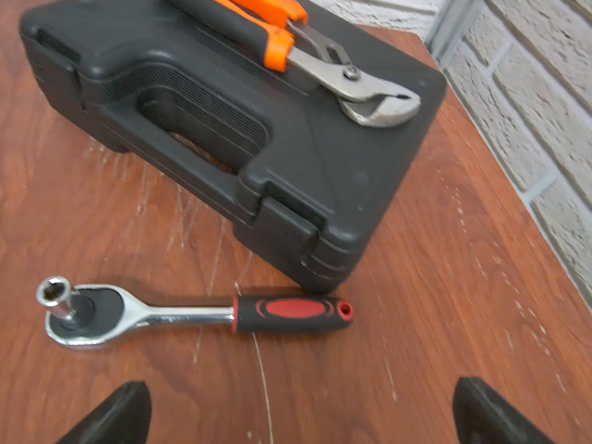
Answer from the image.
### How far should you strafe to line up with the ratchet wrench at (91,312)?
Looks like 9.6 cm to the left.

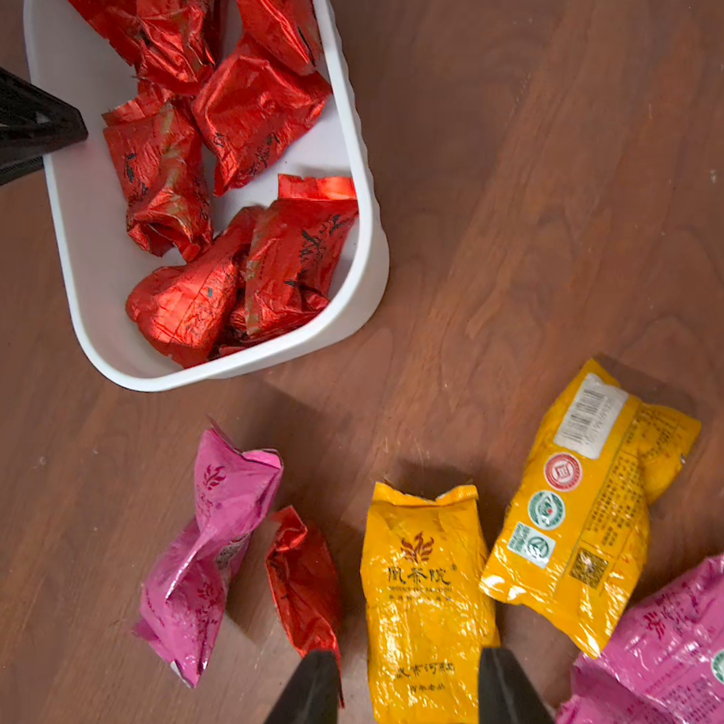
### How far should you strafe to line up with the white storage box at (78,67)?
Looks like 20.1 cm to the left.

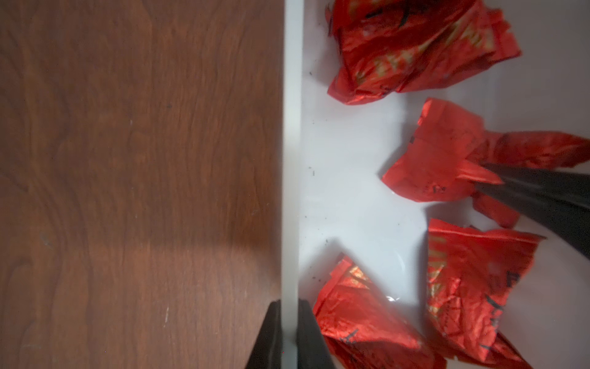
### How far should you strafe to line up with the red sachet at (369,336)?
Looks like 4.9 cm to the right.

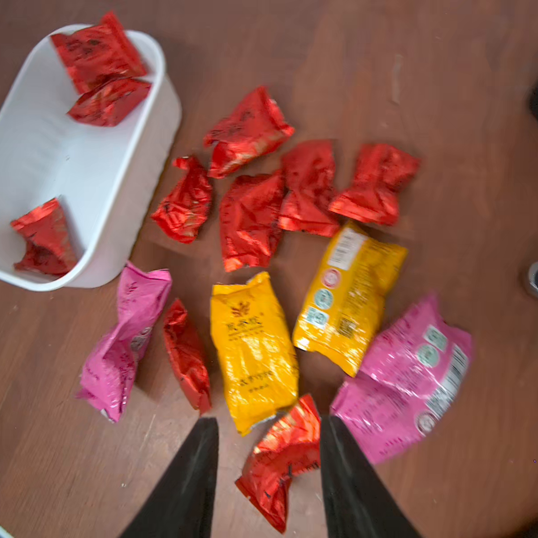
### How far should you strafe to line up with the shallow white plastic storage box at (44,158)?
Looks like 26.2 cm to the left.

